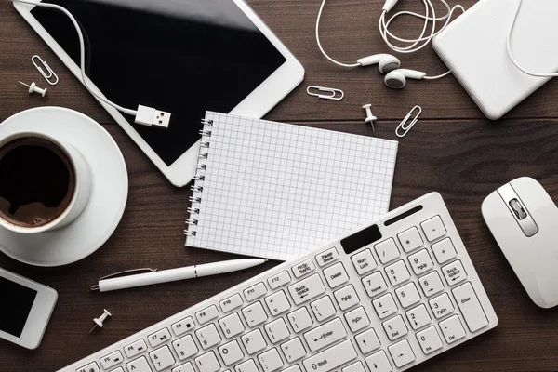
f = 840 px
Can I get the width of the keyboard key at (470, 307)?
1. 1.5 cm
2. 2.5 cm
1
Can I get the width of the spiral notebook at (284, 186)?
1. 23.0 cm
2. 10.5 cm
2
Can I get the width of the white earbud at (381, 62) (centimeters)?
1.4 cm
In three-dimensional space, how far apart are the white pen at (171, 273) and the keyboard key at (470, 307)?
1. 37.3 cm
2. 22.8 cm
2
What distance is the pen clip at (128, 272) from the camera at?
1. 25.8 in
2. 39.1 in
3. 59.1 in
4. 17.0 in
1
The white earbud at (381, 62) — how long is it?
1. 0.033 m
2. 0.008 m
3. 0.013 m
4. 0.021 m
1
